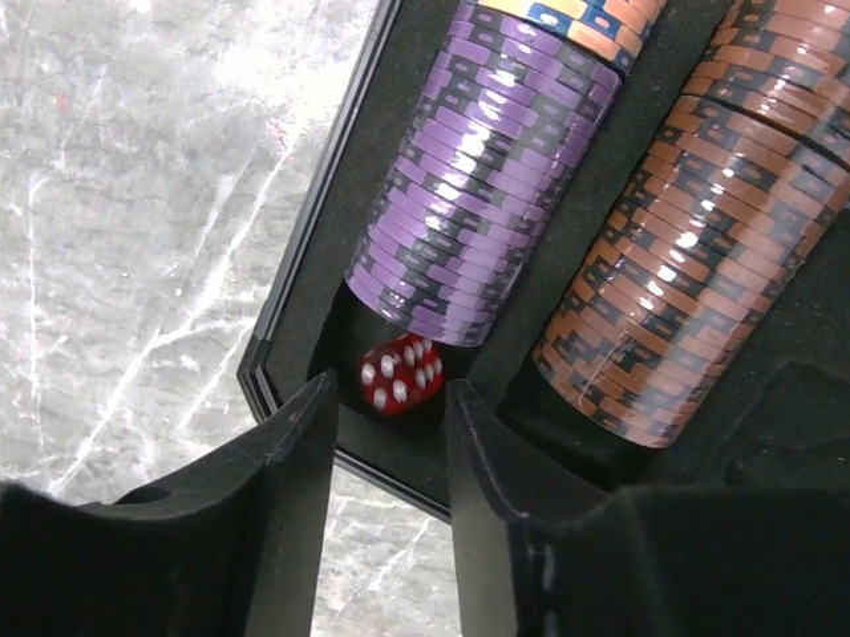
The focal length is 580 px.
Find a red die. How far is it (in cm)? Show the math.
Location: (400, 365)
Endpoints: (363, 391), (439, 357)
Apparent size = sqrt((439 - 363)^2 + (391 - 357)^2) = 83 px
True size ≈ 2.2 cm
Distance from the camera = focal length * true size / apparent size = 580 * 2.2 / 83 = 15.4 cm
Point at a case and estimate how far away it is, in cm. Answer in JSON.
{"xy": [846, 370], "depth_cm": 12.9}
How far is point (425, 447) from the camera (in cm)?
15.9
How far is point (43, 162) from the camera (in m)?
0.218
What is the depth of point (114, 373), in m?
0.240
